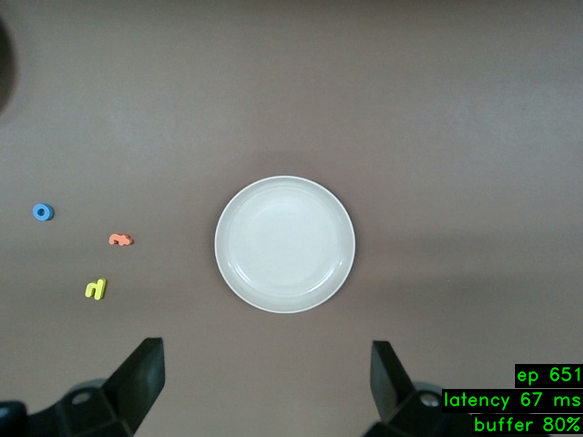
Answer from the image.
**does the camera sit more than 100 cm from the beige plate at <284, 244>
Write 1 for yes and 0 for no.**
0

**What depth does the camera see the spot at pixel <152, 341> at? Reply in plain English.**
Roughly 14.3 cm.

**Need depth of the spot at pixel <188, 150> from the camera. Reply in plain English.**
About 50.7 cm from the camera.

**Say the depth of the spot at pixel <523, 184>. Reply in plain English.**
Roughly 50.3 cm.

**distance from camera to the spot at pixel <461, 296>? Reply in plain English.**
Roughly 52.8 cm from the viewpoint.

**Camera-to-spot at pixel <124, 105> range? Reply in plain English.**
About 50.0 cm from the camera.

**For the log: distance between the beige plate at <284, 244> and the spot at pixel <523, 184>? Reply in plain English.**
35.5 cm or so.

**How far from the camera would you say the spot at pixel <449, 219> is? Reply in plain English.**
Estimated at 51.2 cm.

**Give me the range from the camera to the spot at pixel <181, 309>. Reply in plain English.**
54.1 cm from the camera.

